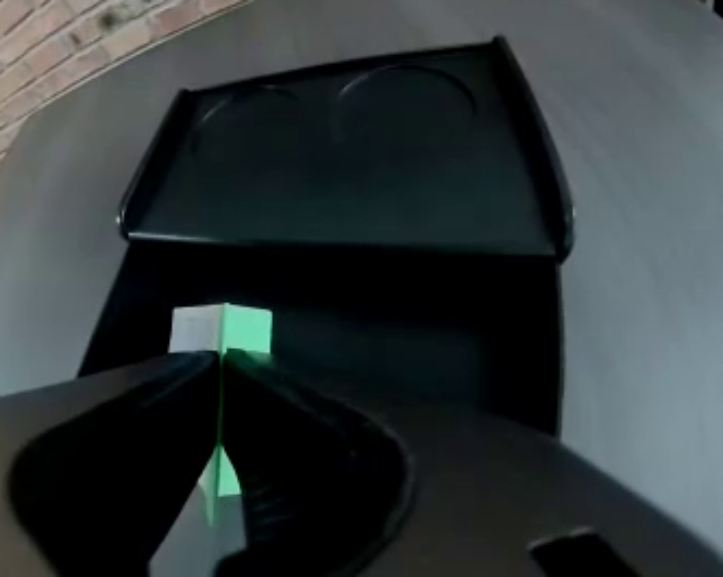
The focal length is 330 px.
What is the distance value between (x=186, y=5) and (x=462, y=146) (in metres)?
0.526

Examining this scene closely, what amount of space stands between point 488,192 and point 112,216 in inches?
13.00

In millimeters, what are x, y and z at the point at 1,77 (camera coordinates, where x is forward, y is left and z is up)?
(291, 705, 394)

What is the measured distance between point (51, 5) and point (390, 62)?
0.605m

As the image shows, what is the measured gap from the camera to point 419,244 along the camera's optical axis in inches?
6.03

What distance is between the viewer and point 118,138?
1.016 feet

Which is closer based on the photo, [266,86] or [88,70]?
[266,86]

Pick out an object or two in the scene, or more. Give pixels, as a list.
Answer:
- packet [221,336]

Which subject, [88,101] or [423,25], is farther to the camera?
[88,101]

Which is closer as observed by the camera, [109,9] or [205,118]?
[205,118]

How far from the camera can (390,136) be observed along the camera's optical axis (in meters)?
0.172

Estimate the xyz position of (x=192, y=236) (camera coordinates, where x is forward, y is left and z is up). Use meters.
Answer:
(0.167, 0.093, 0.026)

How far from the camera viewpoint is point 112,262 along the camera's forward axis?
0.246 meters

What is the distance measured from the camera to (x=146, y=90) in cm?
33.8

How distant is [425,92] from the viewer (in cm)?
17.6

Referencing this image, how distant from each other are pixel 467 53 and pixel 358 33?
0.203 m

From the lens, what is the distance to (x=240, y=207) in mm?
170

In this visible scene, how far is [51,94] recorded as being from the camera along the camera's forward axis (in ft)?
1.253
